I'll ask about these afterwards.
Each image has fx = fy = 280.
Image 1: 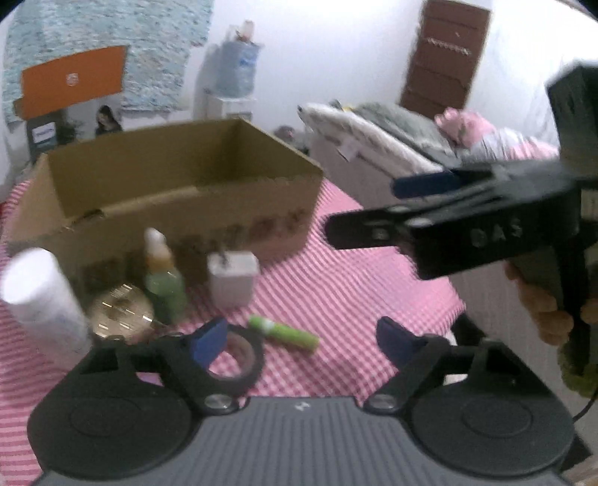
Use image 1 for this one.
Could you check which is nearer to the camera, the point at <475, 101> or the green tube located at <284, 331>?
green tube located at <284, 331>
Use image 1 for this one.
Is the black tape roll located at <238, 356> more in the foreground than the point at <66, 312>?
no
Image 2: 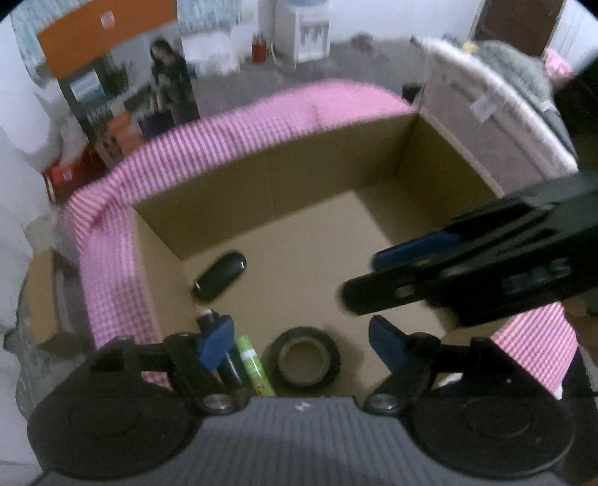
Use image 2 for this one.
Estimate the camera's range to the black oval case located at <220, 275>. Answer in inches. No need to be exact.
11
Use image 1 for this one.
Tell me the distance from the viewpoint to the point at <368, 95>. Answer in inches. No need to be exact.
93
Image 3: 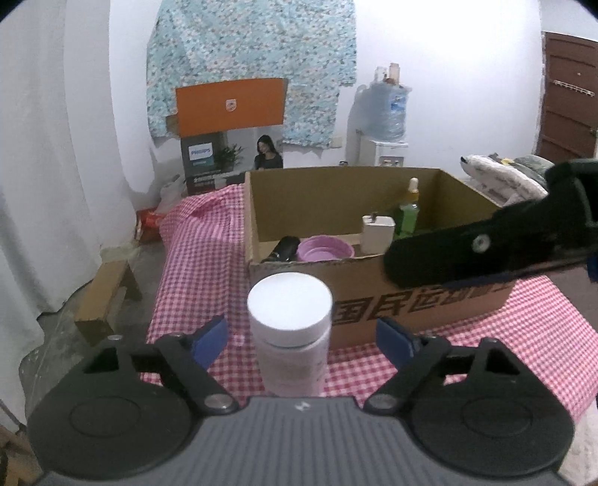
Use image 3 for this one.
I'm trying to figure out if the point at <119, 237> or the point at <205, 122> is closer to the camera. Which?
point at <205, 122>
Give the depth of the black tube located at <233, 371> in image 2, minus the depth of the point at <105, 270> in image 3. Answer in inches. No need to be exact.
-24
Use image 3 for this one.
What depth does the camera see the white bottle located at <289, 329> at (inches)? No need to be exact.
6
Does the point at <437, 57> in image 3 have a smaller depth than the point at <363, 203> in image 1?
no
